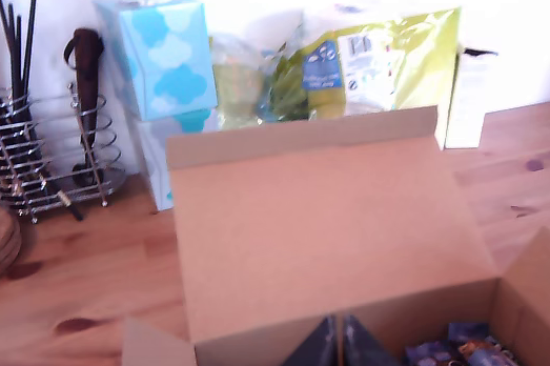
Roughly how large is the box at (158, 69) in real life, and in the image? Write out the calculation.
Actual size ≈ 12.0 cm
Edge pixels: (149, 7), (165, 116)
Apparent size = √((165 - 149)² + (116 - 7)²) = 110 px
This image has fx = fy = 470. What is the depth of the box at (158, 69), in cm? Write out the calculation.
Distance = focal length · actual size / apparent size = 470 · 12.0 / 110 = 51.3 cm
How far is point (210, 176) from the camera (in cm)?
37.1
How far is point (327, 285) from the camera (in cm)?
34.4
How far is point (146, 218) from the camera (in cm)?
61.9
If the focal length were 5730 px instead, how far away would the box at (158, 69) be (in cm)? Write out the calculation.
Distance = focal length · actual size / apparent size = 5730 · 12.0 / 110 = 625.1 cm
